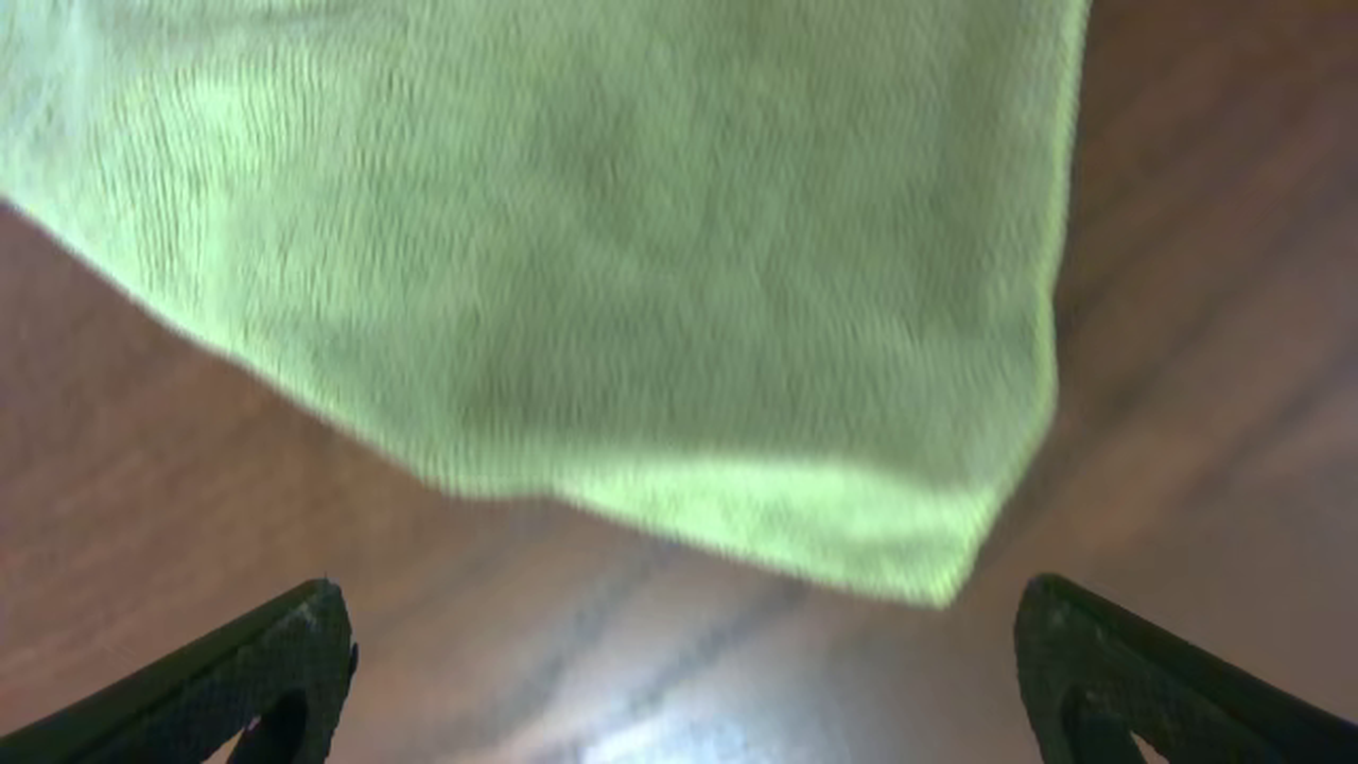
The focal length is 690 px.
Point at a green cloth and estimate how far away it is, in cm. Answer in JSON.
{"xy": [624, 242], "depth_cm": 15.1}
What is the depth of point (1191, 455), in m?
0.138
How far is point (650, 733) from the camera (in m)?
0.159
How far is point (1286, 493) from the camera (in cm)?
13.6
